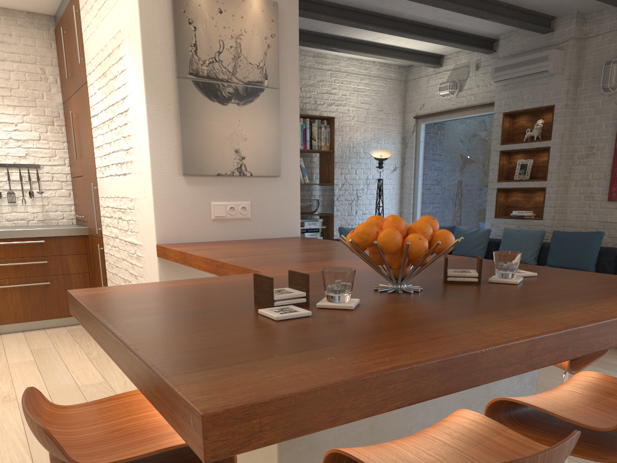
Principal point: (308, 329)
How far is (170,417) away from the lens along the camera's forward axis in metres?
0.82

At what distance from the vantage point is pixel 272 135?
10.9 feet

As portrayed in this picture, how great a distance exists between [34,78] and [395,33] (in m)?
3.72

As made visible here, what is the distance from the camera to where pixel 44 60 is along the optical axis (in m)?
4.90

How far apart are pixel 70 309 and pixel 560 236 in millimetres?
5290

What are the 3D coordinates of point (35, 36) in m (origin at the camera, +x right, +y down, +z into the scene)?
(-2.51, -2.69, 4.82)

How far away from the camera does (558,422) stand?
1.44m

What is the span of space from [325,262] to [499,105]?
5.33 m

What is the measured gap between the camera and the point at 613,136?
5.50 m

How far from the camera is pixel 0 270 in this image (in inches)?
179

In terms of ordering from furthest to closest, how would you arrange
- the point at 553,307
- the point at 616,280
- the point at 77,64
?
the point at 77,64 > the point at 616,280 > the point at 553,307

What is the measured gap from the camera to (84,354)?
4079 millimetres

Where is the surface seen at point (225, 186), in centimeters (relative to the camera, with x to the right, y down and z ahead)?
(-52, -88, 324)

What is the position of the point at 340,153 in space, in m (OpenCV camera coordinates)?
(0.46, -2.52, 7.54)

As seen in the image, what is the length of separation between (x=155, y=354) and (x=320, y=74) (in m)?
7.09

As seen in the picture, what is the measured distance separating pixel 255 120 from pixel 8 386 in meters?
2.32

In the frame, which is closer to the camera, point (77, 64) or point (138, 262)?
point (138, 262)

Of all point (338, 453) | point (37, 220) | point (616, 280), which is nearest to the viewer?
point (338, 453)

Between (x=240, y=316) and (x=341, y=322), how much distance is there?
0.25 metres

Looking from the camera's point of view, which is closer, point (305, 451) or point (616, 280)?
point (305, 451)

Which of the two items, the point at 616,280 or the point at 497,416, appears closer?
the point at 497,416

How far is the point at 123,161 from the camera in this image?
3460mm

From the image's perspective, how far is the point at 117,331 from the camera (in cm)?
112
